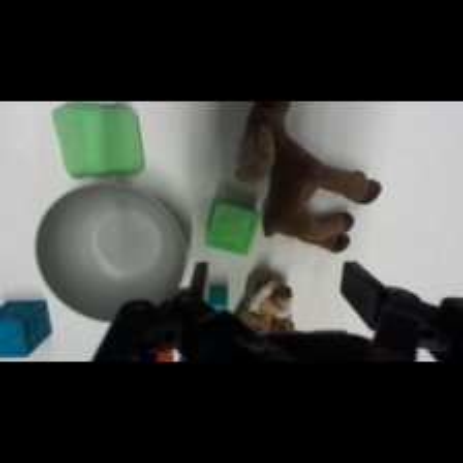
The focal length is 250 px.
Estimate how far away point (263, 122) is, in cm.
26.9
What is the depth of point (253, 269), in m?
0.369
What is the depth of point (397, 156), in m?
0.338
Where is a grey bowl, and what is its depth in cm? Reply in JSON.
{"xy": [102, 249], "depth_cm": 34.8}
